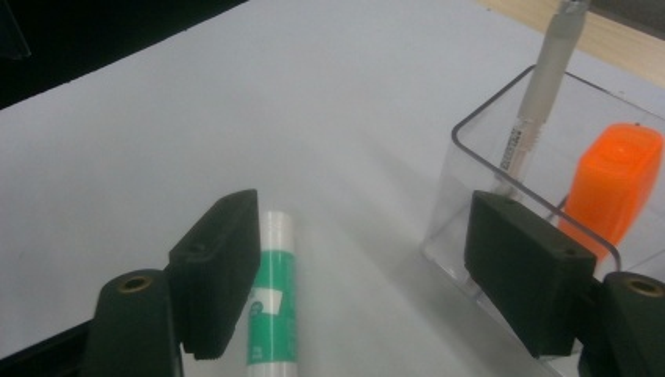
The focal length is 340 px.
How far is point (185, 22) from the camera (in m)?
0.39
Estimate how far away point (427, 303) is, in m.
0.19
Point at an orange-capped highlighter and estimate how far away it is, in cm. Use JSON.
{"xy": [620, 162], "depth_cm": 9.3}
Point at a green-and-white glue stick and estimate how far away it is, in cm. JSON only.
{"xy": [273, 335], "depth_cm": 16.5}
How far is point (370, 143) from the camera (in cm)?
25.9
